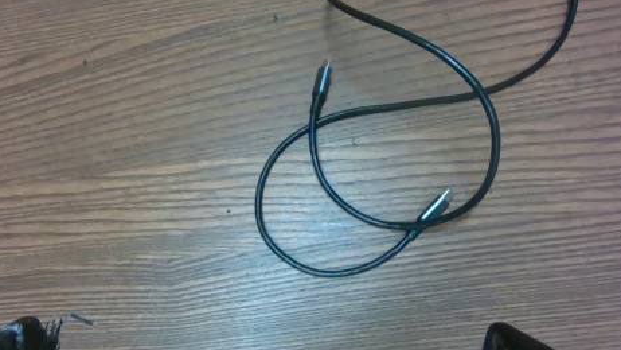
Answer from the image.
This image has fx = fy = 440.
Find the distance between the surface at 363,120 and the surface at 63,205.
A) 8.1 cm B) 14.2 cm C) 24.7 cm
C
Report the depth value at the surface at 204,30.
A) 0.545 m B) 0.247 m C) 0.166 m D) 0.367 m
D
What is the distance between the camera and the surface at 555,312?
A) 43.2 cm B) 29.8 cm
B
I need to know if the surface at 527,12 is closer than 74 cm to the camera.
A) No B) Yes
B
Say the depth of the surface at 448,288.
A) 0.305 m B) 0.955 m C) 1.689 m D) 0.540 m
A
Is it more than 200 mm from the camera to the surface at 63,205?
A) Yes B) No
A
